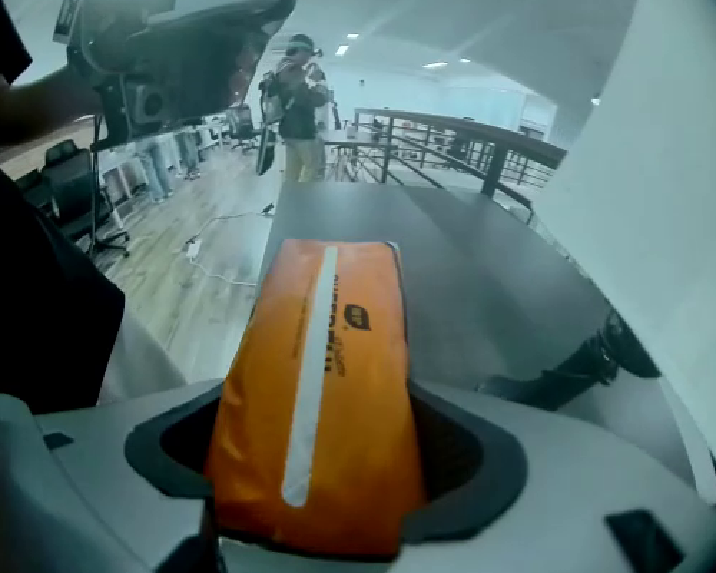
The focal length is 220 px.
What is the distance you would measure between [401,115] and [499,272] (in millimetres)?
1847

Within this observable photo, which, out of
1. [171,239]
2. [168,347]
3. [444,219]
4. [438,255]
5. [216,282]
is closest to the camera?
[438,255]

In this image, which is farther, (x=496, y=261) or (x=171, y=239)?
(x=171, y=239)

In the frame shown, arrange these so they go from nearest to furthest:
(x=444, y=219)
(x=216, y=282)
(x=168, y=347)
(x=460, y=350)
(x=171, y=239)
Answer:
(x=460, y=350) → (x=444, y=219) → (x=168, y=347) → (x=216, y=282) → (x=171, y=239)

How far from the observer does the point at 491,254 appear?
48.8 cm

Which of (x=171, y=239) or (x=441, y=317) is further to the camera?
(x=171, y=239)

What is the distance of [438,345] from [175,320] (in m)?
2.188

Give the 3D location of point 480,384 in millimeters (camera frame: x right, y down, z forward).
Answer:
(157, 122, 253)

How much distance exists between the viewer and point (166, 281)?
1.841 metres

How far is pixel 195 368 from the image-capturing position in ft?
4.319

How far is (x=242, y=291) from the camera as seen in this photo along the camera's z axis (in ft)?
6.207

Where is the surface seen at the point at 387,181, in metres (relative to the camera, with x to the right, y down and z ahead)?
(0.344, -1.138, 2.247)

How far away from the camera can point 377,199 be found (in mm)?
644

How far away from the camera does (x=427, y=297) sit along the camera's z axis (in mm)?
359

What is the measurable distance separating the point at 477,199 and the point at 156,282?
9.500 feet

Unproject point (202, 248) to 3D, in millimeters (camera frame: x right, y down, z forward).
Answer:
(-1930, -476, 2269)

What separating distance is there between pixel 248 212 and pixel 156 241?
4.796ft

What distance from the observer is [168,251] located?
2.172 m

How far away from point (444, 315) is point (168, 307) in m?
2.361

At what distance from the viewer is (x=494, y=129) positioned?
821 mm

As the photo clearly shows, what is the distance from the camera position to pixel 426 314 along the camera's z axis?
0.331 meters

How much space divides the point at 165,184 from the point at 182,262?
2802 mm
